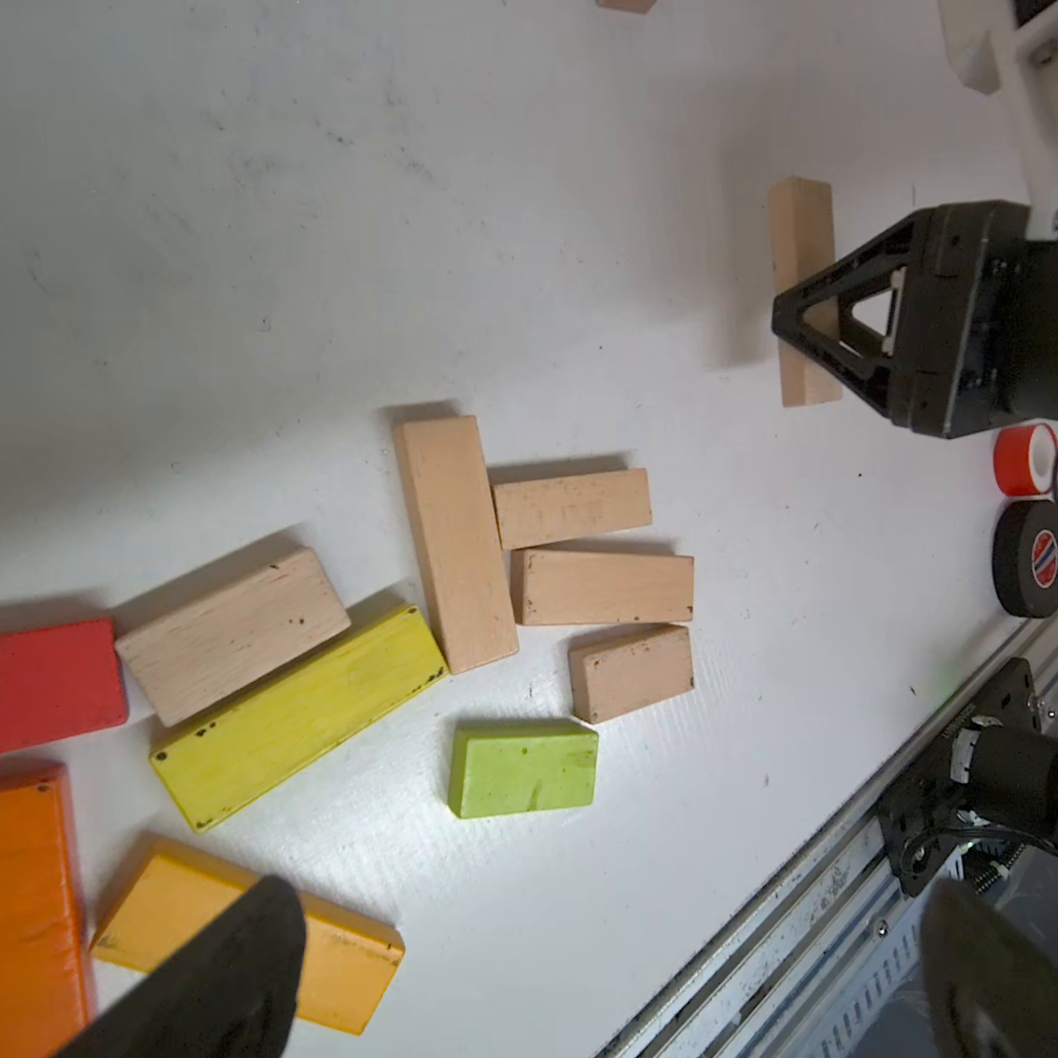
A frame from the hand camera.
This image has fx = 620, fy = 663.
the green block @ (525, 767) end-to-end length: 6.0 cm
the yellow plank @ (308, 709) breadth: 3.0 cm
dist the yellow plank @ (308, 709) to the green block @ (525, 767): 8.5 cm
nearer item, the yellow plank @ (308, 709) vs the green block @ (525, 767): The yellow plank
